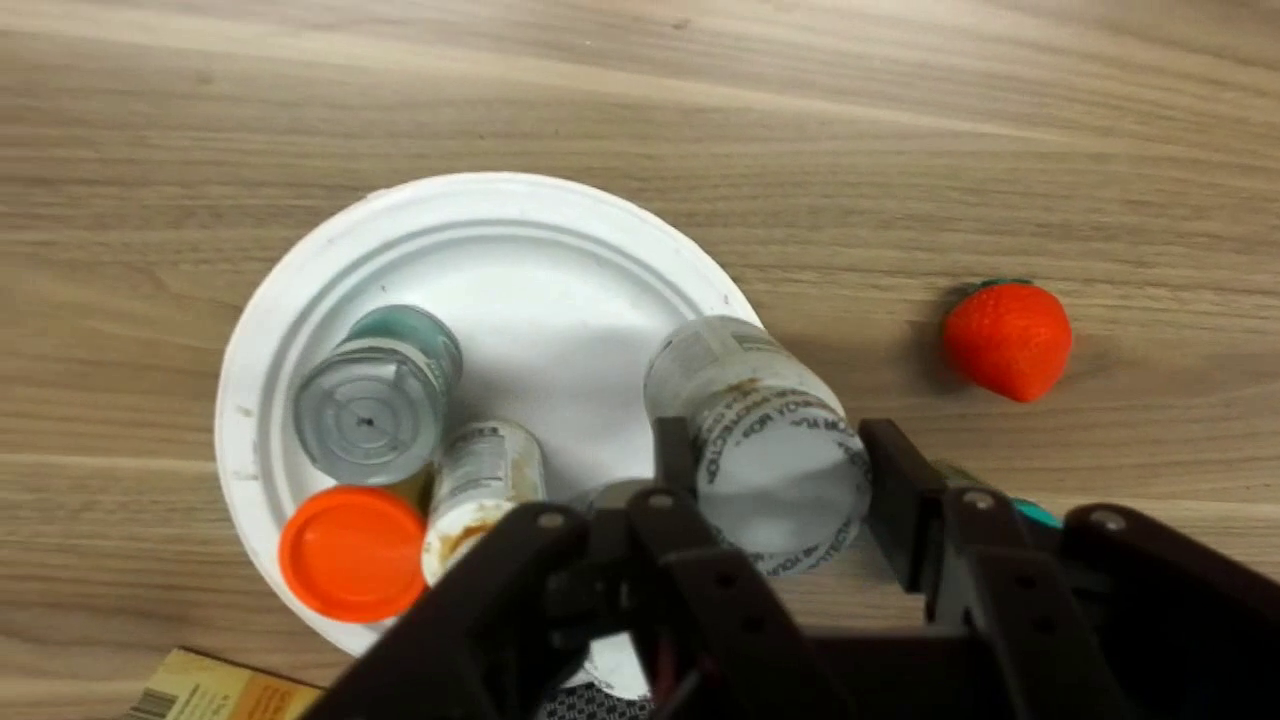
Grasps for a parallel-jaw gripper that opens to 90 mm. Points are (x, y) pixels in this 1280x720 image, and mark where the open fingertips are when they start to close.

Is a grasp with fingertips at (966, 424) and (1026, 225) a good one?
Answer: Yes

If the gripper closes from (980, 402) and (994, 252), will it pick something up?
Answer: Yes

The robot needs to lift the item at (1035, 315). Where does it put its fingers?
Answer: [[949, 397], [1031, 253]]

